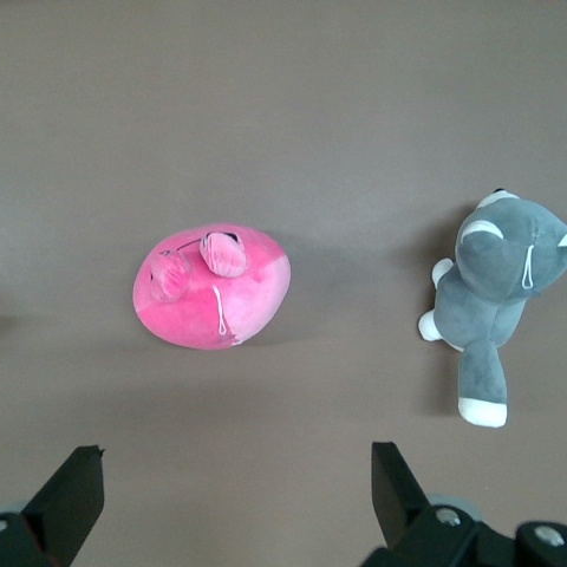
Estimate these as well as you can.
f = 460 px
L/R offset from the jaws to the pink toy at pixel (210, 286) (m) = 0.044 left
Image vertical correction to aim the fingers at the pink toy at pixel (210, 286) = up
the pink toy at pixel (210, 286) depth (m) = 0.470
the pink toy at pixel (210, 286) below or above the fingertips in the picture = above
